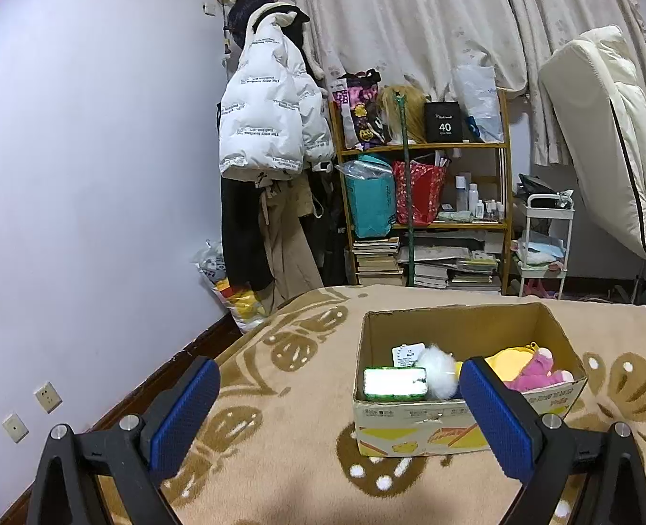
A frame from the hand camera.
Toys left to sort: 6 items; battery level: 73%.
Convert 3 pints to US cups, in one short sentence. 3 US pints equal 6 US cups.
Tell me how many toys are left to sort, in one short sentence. There are 6 items left to sort.
Distance to the cluttered wooden shelf at pixel x=422, y=193 exceeds distance to the cardboard box at pixel x=458, y=429 by how much? Use inches. Roughly is fine. Number only. 33
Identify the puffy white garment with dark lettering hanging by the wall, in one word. jacket
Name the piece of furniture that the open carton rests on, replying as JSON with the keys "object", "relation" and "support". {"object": "open carton", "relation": "on", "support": "bed"}
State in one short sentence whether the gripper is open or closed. The gripper is open.
